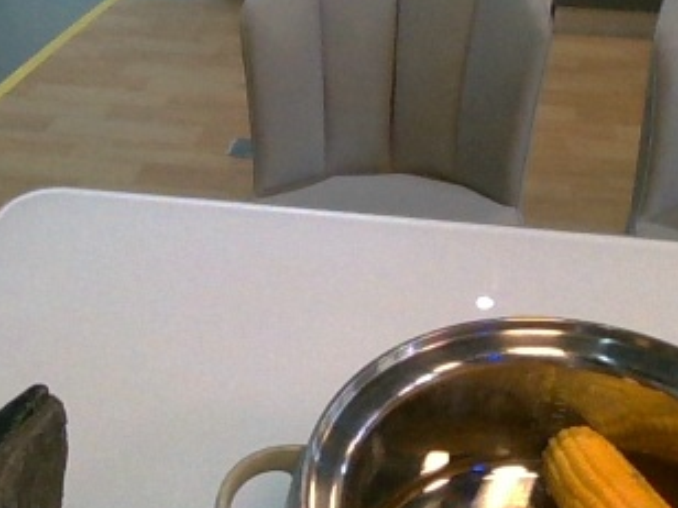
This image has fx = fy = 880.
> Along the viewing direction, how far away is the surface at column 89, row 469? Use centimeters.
57.0 centimeters
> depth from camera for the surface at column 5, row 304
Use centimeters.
72.3 centimeters
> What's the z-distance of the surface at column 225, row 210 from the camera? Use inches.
33.4 inches
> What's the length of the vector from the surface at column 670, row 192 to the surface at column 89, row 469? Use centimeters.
109.1 centimeters
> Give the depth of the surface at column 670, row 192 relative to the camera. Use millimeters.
1385 millimeters
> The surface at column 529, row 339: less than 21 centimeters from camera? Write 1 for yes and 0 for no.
0
